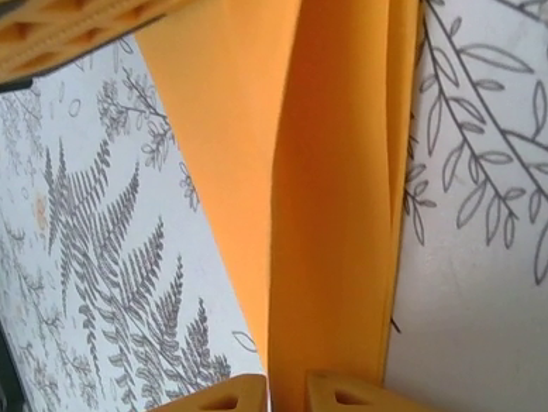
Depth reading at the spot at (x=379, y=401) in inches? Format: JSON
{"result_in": 3.1}
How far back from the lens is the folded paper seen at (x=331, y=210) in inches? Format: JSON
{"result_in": 3.5}
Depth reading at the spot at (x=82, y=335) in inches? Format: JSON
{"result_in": 8.6}
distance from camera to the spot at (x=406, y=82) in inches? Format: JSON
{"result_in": 3.0}
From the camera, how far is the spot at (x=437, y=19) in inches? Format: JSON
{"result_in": 2.8}
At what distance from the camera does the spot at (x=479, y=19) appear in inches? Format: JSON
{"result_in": 2.6}
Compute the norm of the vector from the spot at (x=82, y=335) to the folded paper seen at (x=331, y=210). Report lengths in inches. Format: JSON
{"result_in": 6.4}
